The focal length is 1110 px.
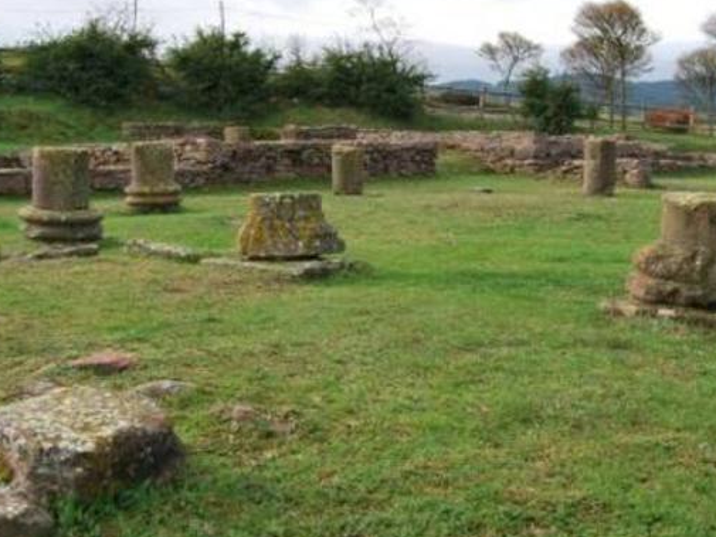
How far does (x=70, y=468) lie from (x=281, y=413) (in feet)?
4.80

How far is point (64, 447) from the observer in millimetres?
4545

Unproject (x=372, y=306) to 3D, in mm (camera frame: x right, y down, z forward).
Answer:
(112, 299, 8686)

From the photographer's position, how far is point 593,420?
18.4ft

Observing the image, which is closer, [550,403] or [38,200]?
[550,403]

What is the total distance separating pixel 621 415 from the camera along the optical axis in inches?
223

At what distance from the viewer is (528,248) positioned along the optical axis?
1272cm

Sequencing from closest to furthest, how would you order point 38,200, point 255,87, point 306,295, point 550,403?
1. point 550,403
2. point 306,295
3. point 38,200
4. point 255,87

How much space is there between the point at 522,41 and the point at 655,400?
58.8 metres

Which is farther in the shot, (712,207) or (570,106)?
(570,106)

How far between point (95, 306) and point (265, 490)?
4679 mm

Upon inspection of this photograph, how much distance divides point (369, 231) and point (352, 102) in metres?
22.8

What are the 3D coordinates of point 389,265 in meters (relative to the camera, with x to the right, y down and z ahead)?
(0.32, -0.03, 11.19)

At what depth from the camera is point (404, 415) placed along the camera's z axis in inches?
225

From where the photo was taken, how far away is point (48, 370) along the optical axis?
6.74m

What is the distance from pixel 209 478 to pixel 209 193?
16.8 metres

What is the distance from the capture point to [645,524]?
4306mm

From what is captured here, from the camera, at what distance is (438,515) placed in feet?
14.6

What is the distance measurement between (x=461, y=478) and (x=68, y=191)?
9285 mm

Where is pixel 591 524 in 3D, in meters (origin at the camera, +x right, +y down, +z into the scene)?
(0.93, 1.02, 4.33)

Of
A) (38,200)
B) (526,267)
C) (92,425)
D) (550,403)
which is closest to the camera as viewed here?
(92,425)

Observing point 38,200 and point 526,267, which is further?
point 38,200

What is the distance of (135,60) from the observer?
109ft
